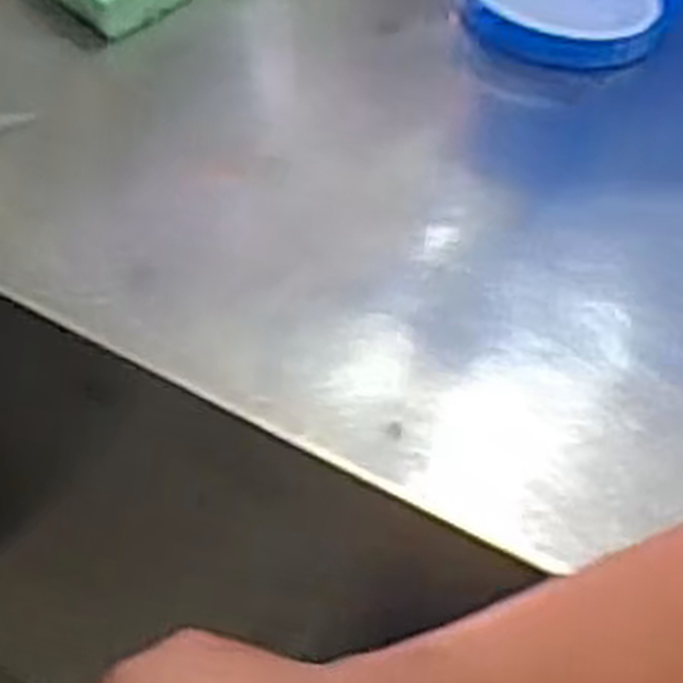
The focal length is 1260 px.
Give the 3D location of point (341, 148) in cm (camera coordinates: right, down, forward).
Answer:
(-0.1, -9.8, 65.9)

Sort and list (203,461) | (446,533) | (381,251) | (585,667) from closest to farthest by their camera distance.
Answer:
1. (585,667)
2. (446,533)
3. (203,461)
4. (381,251)

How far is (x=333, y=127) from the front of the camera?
2.205 feet

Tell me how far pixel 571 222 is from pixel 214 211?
0.175 m

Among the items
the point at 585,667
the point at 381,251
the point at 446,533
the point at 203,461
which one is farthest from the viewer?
the point at 381,251

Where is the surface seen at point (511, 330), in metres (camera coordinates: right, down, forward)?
(0.075, -0.004, 0.573)

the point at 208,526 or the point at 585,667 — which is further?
the point at 208,526

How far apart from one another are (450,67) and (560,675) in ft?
1.413

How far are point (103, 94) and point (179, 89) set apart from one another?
4.0cm

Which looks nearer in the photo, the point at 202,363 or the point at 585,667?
the point at 585,667

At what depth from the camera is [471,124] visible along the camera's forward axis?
0.686 m

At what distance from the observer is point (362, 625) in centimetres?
55.7

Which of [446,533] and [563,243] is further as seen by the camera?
[563,243]

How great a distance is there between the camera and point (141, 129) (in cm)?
64.4

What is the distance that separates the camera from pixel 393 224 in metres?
0.617

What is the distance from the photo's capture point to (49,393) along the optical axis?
571 mm

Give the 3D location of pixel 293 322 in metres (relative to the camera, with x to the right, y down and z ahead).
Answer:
(-0.021, -0.008, 0.553)

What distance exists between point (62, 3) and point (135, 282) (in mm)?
226

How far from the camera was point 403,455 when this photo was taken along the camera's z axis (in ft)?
1.662

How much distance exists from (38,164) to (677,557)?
37.4 cm

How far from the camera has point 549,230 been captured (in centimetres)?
62.7

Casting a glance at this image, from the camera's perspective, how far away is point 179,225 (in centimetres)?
59.2

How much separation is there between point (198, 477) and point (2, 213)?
0.506ft
